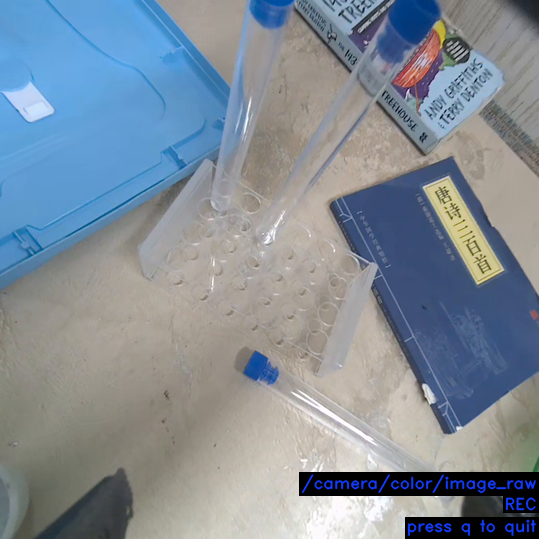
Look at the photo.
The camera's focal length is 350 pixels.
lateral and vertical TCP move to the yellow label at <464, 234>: Right: 14.8 centimeters, then up: 0.1 centimeters
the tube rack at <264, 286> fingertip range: 16.5 centimeters
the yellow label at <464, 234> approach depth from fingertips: 22.6 centimeters
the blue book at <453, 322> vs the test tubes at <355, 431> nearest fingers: The test tubes
